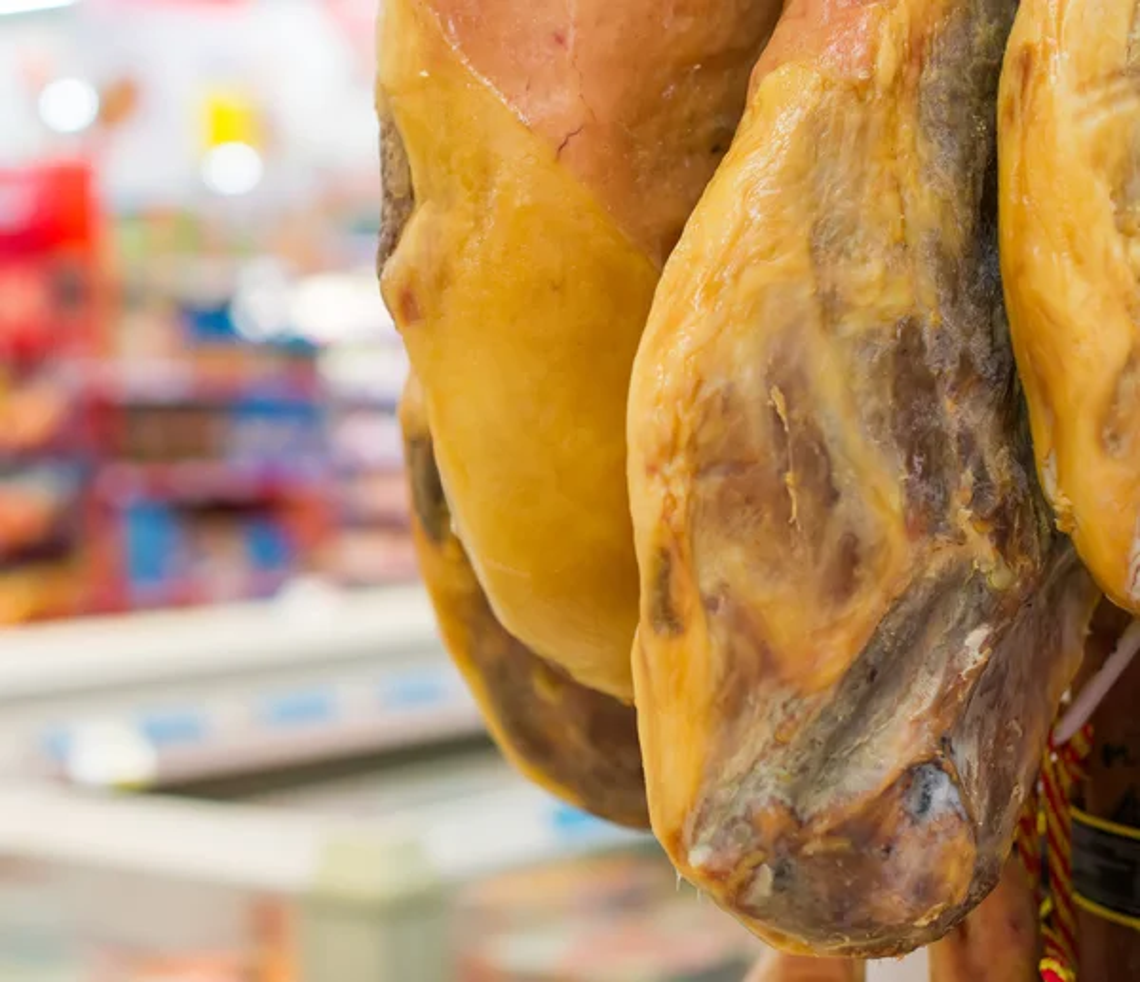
If I'm looking through this camera, how far away is the point at (865, 382)?
(a) 1143 mm
(b) 582 mm
(a) 1143 mm
Compute the depth of the golden yellow ham at (512, 673) in camera coordinates.
(a) 1248 mm
(b) 884 mm
(a) 1248 mm
How far off is the point at (791, 593) from whoever took this picture?
(a) 4179 mm
(b) 1140 mm
(c) 2710 mm
(d) 1758 mm
(b) 1140 mm
Find the depth of the point at (86, 830).
(a) 1787 mm
(b) 844 mm
(c) 3781 mm
(d) 399 mm
(a) 1787 mm
Say the depth of the point at (779, 185).
(a) 2268 mm
(b) 1138 mm
(b) 1138 mm
